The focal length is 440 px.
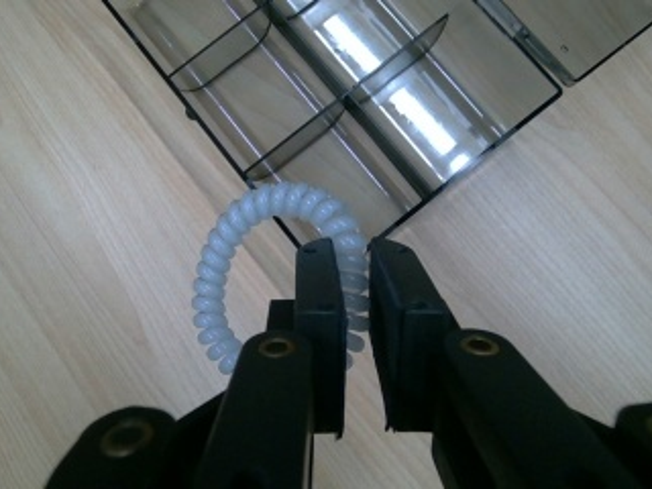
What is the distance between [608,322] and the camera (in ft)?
0.699

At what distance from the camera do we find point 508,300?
214mm

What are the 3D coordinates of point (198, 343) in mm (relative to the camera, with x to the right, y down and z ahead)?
(-62, 48, 215)

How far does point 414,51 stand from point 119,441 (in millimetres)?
208

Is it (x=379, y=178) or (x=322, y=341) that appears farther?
(x=379, y=178)

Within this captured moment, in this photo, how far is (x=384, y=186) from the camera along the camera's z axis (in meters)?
0.217

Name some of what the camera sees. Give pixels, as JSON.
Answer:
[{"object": "pale spiral coil ring", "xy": [235, 253]}]

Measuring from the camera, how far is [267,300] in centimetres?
21.6

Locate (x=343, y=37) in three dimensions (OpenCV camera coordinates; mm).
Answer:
(9, -106, 227)

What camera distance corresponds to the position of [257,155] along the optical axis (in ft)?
0.727

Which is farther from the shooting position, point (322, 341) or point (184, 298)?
point (184, 298)

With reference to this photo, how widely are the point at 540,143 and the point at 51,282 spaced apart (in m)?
0.254

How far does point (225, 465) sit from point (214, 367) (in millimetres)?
175

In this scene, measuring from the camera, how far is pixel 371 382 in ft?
0.695

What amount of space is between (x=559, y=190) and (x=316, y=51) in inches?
5.49

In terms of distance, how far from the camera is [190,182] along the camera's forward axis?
0.730ft

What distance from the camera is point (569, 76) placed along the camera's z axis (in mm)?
180
